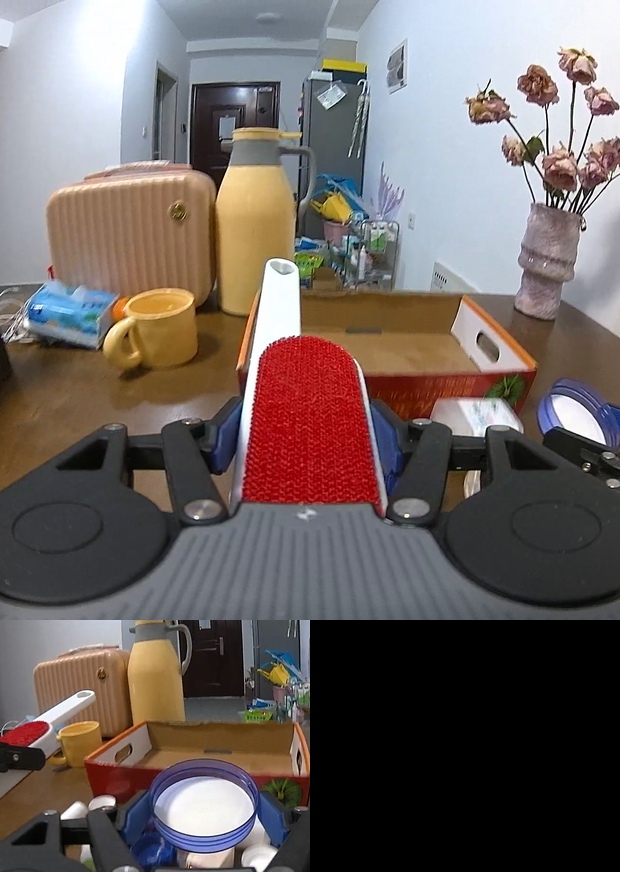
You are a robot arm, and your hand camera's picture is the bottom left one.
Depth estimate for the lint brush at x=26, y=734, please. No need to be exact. 22 cm.
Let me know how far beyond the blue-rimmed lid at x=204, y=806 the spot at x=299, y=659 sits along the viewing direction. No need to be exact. 246 cm.
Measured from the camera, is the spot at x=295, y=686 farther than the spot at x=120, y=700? Yes.
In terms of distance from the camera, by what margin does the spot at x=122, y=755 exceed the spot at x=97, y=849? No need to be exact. 45 cm.
